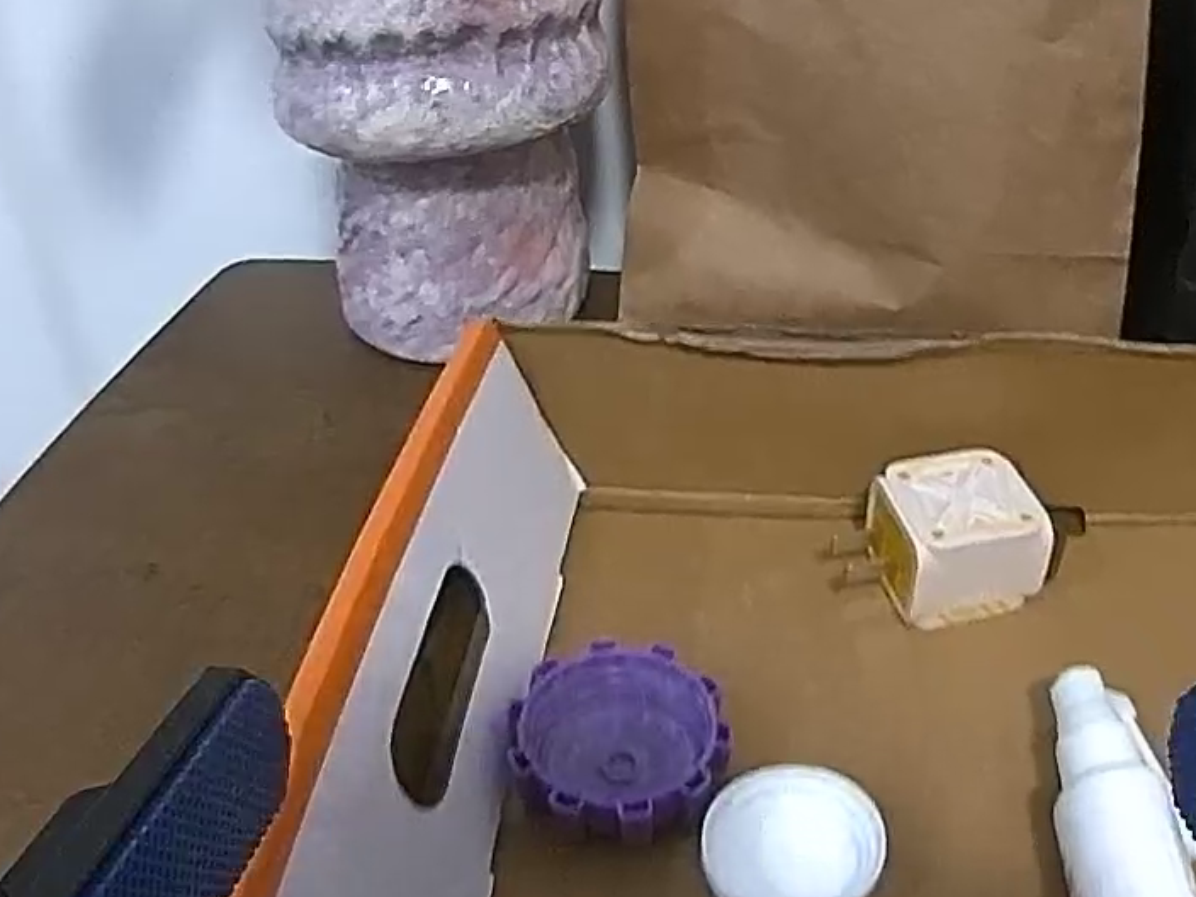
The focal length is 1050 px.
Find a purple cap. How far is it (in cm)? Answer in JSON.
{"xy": [615, 738], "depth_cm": 23.4}
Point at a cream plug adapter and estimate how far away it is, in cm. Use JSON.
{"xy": [964, 542], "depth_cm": 27.7}
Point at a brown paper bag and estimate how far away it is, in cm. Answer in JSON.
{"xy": [879, 7], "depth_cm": 36.3}
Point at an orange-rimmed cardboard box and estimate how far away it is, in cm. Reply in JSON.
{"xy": [394, 551], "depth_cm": 22.0}
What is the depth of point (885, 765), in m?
0.250
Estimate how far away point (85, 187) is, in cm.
51.6
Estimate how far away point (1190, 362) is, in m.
0.298
